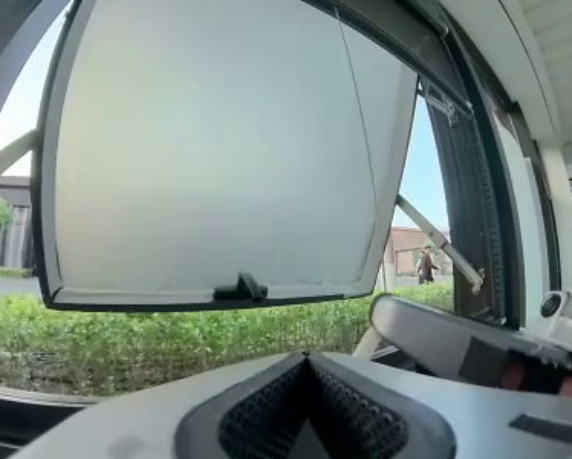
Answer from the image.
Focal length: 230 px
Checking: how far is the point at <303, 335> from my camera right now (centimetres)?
The depth is 144.4 centimetres.

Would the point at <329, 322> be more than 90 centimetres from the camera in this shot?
Yep

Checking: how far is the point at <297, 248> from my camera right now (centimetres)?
Close to 53.4 centimetres.

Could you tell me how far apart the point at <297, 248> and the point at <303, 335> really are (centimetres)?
Looks like 113.0 centimetres.

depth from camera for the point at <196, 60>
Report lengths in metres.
Looks like 0.363 metres.

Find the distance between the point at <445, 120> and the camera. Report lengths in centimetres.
Roughly 47.9 centimetres from the viewpoint.

